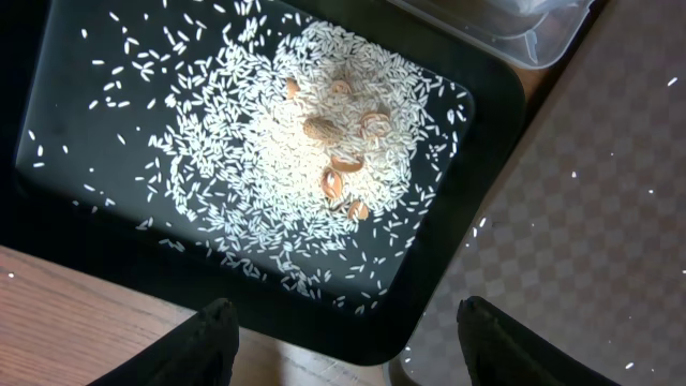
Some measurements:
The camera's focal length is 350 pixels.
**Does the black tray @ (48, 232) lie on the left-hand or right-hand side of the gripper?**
Left

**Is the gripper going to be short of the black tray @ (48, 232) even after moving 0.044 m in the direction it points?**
Yes

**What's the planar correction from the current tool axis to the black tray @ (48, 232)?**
0.168 m to the left, 0.034 m down

